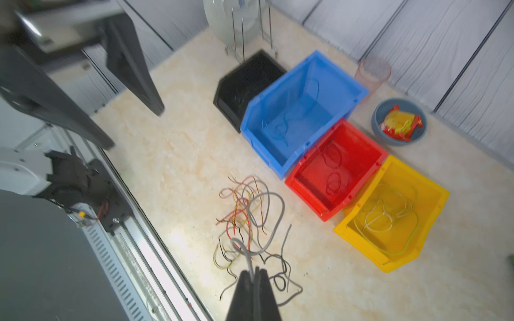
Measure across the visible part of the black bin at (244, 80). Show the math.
Physical size ≈ 18.4 cm
Edge pixels: (223, 114), (269, 55)
Apparent size = sqrt((269 - 223)^2 + (114 - 55)^2) = 75 px
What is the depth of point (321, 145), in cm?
40.5
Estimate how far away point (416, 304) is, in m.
0.35
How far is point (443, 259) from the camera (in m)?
0.37
